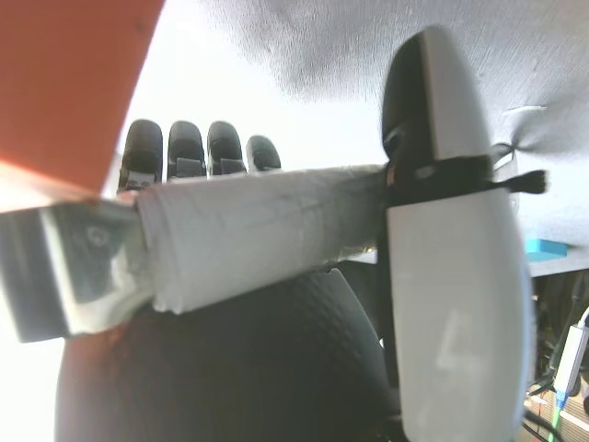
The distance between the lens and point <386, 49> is 12 cm.
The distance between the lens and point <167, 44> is 14 cm.
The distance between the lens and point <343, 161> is 22 cm.
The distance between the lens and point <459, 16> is 10 cm.
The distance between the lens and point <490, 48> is 11 cm.
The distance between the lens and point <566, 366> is 33 cm.
